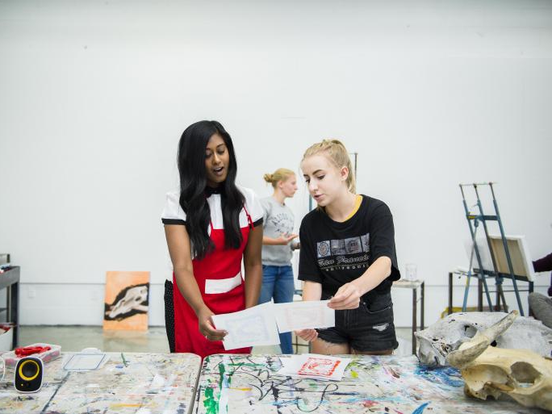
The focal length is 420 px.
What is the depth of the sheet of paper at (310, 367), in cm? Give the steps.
Edge pixels: (280, 360), (347, 366)
Real span ~ 20.4 cm
Span in the image = sqrt((347 - 280)**2 + (366 - 360)**2) = 67 px
Distance from the camera = focal length * real span / span in the image = 420 * 20.4 / 67 = 127.9 cm
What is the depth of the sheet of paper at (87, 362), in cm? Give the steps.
Edge pixels: (66, 362), (104, 362)
Real span ~ 11.8 cm
Span in the image = 104 - 66 = 38 px
Distance from the camera = focal length * real span / span in the image = 420 * 11.8 / 38 = 130.4 cm
